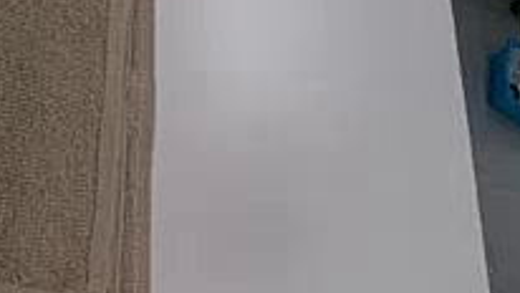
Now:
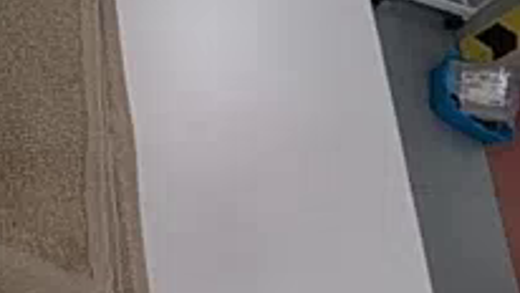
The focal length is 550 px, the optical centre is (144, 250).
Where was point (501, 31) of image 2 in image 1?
out of view
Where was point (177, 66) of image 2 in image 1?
[241, 68]
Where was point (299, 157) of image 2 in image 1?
[363, 170]
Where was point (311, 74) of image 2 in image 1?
[382, 78]
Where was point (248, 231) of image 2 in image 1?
[306, 248]
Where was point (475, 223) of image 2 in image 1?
out of view
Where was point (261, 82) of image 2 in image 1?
[328, 86]
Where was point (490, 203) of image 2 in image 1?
out of view
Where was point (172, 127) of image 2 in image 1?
[233, 135]
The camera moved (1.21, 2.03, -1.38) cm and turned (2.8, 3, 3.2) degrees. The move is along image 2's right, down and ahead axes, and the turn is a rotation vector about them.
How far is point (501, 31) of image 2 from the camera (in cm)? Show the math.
Match in image 1: out of view, so can't triangulate
Depth ≈ 184.2 cm
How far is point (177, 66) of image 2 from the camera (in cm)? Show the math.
Match in image 1: (241, 68)
Lens distortion: small
Without the rotation = (241, 68) rotated by (-2.8, -3, -3.2) degrees = (201, 94)
Disparity in y = 94 - 66 = 28 px
Pixels from centre = 94 - 250 = -156 px
Depth = (focal length · move down - pixels from centre · move ahead) / disparity = (550 · 2.03 - (-156) · (-1.38)) / 28 = (1116.5 - 215.28) / 28 = 901.22 / 28 = 32.2 cm
